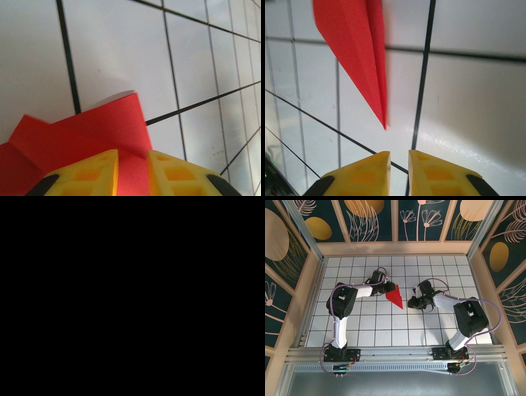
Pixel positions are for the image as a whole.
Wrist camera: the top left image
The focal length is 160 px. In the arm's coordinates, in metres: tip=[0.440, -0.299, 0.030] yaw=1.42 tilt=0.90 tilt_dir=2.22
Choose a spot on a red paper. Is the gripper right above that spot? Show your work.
Red paper: pixel (102, 126)
Going straight down, the gripper lands at: (114, 153)
Error right in the image ≈ -0.011 m
Error up in the image ≈ 0.018 m
Image right, in the arm's axes = (cos(yaw), sin(yaw)) = (cos(1.42), sin(1.42)) = (0.150, 0.989)
Image up, in the arm's axes = (-sin(yaw), cos(yaw)) = (-0.989, 0.150)
Move = error right × image right + error up × image up = -0.011 × (0.150, 0.989) + 0.018 × (-0.989, 0.150) = (-0.019, -0.008) m
Target = tip + move = (0.440, -0.299) + (-0.019, -0.008) = (0.421, -0.307) m
Distance to move = √((-0.019)² + (-0.008)²) = 0.021 m
Lined up (within 0.02 m)? 0.021 ≥ 0.02, so no
